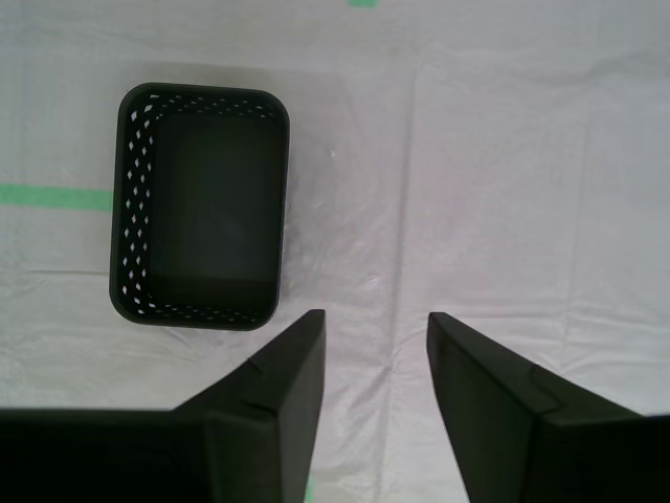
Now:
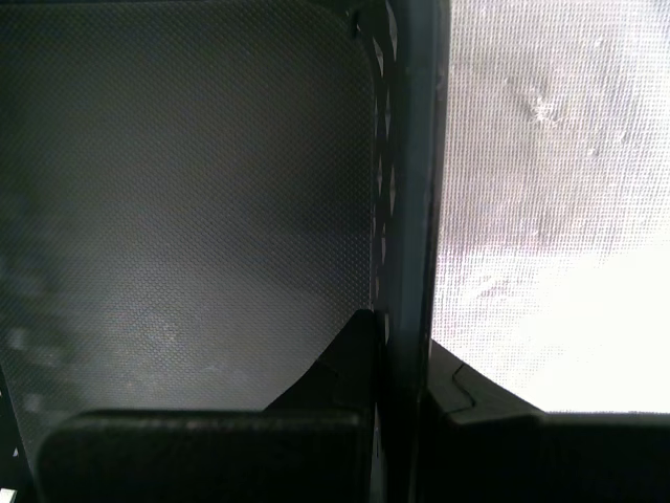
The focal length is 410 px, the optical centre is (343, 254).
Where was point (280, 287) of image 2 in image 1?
[255, 200]
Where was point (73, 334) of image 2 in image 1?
[182, 213]
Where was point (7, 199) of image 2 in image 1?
[173, 166]
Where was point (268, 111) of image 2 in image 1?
[258, 148]
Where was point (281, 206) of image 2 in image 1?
[258, 175]
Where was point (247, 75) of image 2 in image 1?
[253, 138]
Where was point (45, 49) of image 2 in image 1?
[198, 126]
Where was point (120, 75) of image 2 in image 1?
[218, 134]
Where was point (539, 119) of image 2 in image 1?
[333, 156]
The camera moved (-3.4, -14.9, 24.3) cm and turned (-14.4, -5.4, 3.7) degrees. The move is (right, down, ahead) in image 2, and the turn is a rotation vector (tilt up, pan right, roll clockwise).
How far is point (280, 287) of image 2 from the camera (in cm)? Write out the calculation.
Match in image 1: (255, 200)
Lens distortion: small
Corrected for the turn = (255, 200) rotated by (14.4, 5.4, -3.7) degrees = (284, 96)
Parallax in y = 96 - 287 = -191 px
Pixels from centre = 96 - 254 = -158 px
Depth = (focal length * move down - pixels from centre * move ahead) / parallax = (410 * (-14.9) - (-158) * 24.3) / (-191) = (-6109 - (-3839.4)) / (-191) = -2269.6 / (-191) = 11.9 cm
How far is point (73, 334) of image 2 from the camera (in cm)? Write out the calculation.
Match in image 1: (182, 213)
Lens distortion: small
Corrected for the turn = (182, 213) rotated by (14.4, 5.4, -3.7) degrees = (212, 117)
Parallax in y = 117 - 334 = -217 px
Pixels from centre = 117 - 254 = -137 px
Depth = (focal length * move down - pixels from centre * move ahead) / parallax = (410 * (-14.9) - (-137) * 24.3) / (-217) = (-6109 - (-3329.1)) / (-217) = -2779.9 / (-217) = 12.8 cm
